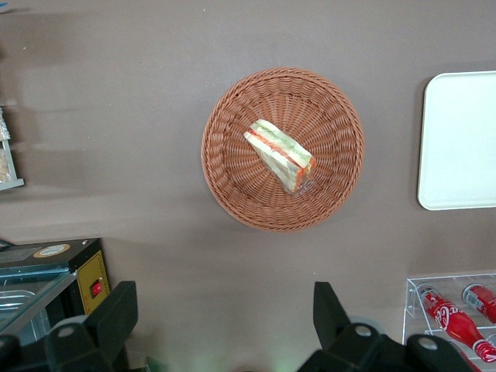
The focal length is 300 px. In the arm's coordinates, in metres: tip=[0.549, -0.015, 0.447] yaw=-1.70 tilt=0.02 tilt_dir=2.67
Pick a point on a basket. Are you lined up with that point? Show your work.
Basket: at (232, 194)
Going straight down, the gripper lands at: (243, 177)
Gap right in the picture ≈ -0.021 m
Gap up in the picture ≈ -0.031 m
Picture right, in the arm's axes = (cos(yaw), sin(yaw)) = (cos(-1.70), sin(-1.70)) = (-0.129, -0.992)
Picture up, in the arm's axes = (-sin(yaw), cos(yaw)) = (0.992, -0.129)
Move = gap right × picture right + gap up × picture up = -0.021 × (-0.129, -0.992) + (-0.031) × (0.992, -0.129) = (-0.028, 0.025) m
Goal = tip + move = (0.549, -0.015) + (-0.028, 0.025) = (0.521, 0.010) m
Distance to move = √((-0.028)² + 0.025²) = 0.038 m
Lined up (within 0.02 m)? 0.038 ≥ 0.02, so no
